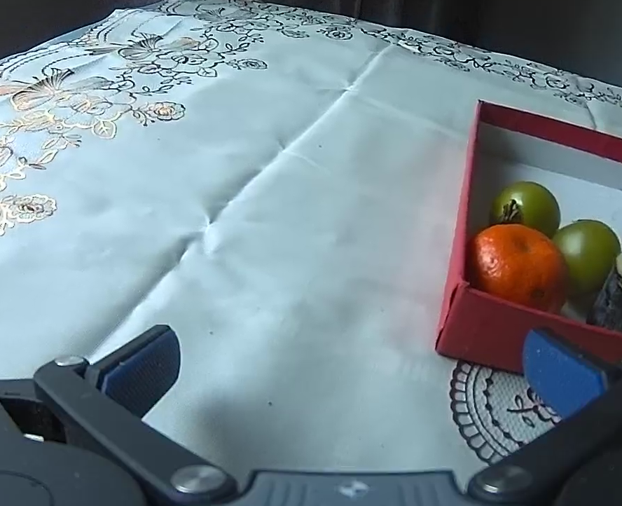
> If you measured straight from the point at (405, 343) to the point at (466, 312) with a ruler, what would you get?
Close to 1.1 inches.
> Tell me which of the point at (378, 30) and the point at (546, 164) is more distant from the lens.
The point at (378, 30) is the farther one.
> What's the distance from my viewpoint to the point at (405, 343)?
Roughly 7.4 inches from the viewpoint.
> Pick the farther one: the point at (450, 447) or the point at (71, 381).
The point at (450, 447) is further away.
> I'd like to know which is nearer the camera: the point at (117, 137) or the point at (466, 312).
The point at (466, 312).
